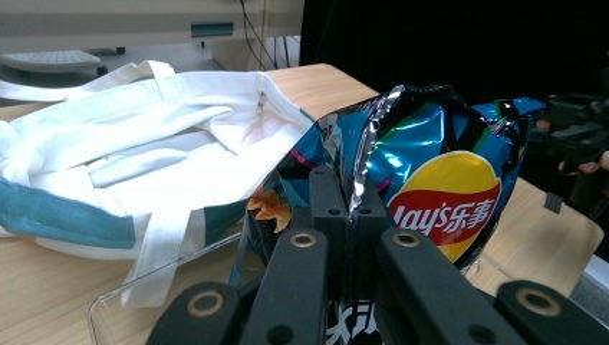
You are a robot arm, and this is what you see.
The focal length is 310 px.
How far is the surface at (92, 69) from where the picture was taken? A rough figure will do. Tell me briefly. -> Estimated at 1620 mm.
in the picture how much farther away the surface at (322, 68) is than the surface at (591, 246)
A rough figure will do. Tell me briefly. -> By about 324 mm.
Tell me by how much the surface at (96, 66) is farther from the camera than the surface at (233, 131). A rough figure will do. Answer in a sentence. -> The surface at (96, 66) sits 1195 mm further back.
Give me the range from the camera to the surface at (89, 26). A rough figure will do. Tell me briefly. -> 1177 mm from the camera.
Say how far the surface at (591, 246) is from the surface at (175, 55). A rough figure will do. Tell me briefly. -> Around 2193 mm, point to point.
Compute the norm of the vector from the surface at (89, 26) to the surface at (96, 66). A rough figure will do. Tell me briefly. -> Around 507 mm, point to point.
